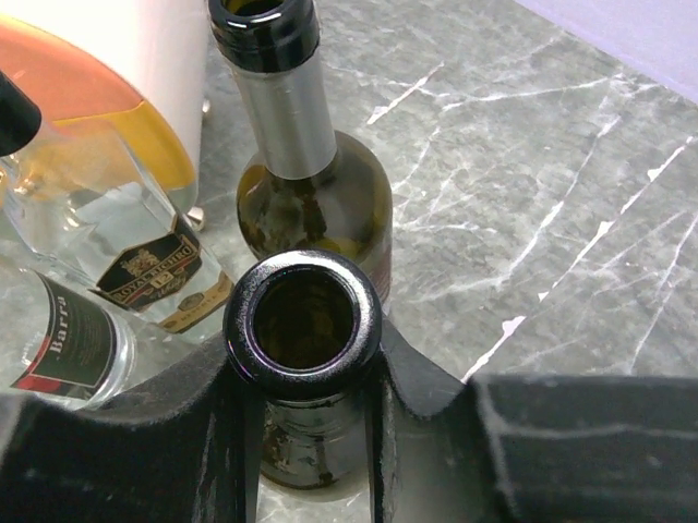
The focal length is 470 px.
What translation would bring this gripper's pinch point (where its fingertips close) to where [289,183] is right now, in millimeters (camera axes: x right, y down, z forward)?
(-14, -48, 34)

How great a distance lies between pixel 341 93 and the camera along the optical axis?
48.0 centimetres

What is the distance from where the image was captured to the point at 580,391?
0.035 m

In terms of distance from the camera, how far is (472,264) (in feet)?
1.309

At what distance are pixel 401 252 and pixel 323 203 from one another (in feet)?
0.729

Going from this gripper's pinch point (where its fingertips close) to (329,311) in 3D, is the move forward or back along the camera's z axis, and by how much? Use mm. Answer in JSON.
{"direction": "back", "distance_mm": 39}

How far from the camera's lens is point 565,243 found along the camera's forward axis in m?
0.400

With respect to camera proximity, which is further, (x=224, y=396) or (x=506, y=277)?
(x=506, y=277)

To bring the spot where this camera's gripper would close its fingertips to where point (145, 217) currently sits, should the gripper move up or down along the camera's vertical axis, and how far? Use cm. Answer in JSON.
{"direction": "up", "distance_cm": 4.0}

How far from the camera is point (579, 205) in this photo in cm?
41.2

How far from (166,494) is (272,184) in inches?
5.67

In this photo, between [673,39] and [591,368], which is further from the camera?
[673,39]

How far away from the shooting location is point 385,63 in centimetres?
49.0

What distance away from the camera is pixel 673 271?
383mm

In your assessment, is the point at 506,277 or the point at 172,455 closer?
the point at 172,455

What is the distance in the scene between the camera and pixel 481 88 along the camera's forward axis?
0.468 m

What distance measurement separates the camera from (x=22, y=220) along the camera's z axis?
21.4cm

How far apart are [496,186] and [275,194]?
285 mm

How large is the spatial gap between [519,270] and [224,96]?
0.340m

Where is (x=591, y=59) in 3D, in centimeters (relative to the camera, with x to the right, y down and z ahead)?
(24.1, -20.1, 47.2)

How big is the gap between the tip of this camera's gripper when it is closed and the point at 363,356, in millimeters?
55

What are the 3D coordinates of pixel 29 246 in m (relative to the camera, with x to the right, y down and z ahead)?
(-0.149, -0.007, 0.216)

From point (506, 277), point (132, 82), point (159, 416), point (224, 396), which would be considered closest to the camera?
point (159, 416)

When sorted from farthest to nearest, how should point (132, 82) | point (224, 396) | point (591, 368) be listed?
point (591, 368) > point (132, 82) > point (224, 396)

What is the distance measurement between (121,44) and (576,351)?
37.1 centimetres

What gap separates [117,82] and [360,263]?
0.166 meters

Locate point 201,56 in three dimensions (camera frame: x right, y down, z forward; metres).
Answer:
(-0.118, -0.164, 0.372)
